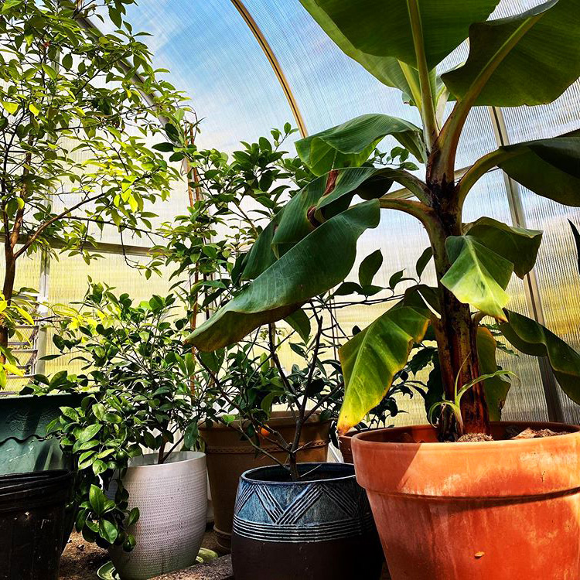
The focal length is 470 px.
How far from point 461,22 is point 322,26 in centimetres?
38

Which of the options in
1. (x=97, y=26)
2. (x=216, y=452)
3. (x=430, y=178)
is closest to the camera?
(x=430, y=178)

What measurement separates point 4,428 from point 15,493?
47cm

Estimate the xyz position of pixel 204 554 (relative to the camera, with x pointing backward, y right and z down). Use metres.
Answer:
(-1.55, -0.28, 0.88)

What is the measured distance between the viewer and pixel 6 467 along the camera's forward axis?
136 cm

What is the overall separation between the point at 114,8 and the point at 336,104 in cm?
108

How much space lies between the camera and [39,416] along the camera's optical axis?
145 cm

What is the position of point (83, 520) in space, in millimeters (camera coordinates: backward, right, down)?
(-1195, -529, 589)

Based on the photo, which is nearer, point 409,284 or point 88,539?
point 88,539

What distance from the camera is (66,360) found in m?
2.31

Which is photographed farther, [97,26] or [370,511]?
[97,26]

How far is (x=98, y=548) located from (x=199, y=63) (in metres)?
2.40

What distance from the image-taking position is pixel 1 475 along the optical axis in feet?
4.23

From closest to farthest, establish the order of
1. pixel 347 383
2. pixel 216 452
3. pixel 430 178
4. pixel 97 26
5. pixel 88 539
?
pixel 347 383 < pixel 430 178 < pixel 88 539 < pixel 216 452 < pixel 97 26

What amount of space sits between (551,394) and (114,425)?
4.20 feet

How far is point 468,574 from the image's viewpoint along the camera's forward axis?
68 centimetres

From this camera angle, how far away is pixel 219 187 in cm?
130

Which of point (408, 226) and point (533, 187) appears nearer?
point (533, 187)

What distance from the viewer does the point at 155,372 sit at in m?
1.46

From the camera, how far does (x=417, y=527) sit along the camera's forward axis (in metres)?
0.72

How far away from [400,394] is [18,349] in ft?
5.84

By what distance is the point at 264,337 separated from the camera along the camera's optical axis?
1716 millimetres

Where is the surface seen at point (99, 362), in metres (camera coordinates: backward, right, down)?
(-1.43, -0.58, 0.22)
